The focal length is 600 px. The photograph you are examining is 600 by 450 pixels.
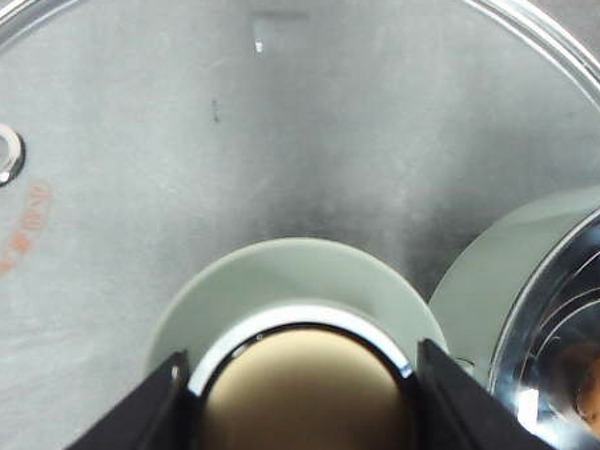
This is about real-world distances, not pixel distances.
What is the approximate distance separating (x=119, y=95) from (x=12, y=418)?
0.689 feet

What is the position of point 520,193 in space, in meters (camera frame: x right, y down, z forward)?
(0.146, -0.021, 0.398)

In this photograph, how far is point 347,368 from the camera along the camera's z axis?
10.7 centimetres

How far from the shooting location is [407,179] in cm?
39.6

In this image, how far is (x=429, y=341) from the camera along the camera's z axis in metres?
0.12

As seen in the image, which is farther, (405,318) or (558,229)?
(558,229)

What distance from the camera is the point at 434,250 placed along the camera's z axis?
392 mm

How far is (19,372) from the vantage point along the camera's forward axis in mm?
375

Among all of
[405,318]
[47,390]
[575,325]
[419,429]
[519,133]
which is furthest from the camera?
[519,133]

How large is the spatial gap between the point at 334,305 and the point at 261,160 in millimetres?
289

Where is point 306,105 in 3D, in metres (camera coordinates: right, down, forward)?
(0.004, -0.079, 0.399)

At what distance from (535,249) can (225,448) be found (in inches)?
8.20

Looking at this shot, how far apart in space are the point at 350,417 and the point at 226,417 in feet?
0.07

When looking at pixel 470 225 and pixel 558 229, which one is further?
pixel 470 225

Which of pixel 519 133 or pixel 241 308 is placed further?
pixel 519 133

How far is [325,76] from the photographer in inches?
15.79

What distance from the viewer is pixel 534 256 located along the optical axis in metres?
0.27

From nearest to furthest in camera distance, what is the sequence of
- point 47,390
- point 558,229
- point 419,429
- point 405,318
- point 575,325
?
point 419,429 < point 405,318 < point 558,229 < point 575,325 < point 47,390

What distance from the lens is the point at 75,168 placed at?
38.9 cm

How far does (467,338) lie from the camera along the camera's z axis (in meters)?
0.28

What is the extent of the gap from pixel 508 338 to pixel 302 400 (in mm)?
169

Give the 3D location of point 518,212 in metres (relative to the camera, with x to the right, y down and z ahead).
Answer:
(0.138, -0.008, 0.380)

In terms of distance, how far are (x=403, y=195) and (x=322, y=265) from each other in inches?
10.99
